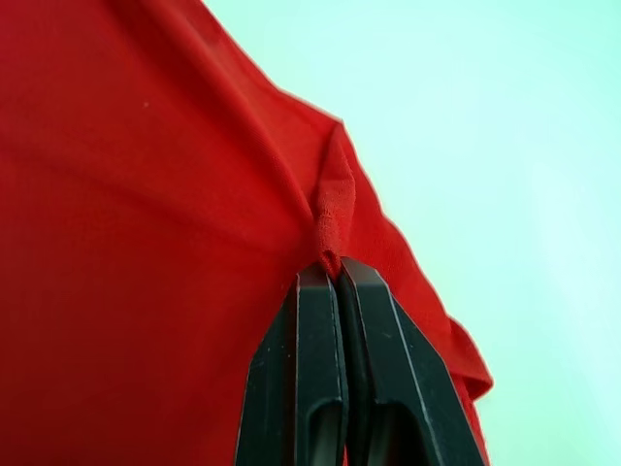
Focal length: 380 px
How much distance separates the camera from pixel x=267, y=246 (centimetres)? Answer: 11.6 centimetres.
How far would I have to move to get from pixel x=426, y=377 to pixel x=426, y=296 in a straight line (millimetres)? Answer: 79 millimetres.
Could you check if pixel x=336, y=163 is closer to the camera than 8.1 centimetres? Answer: No.
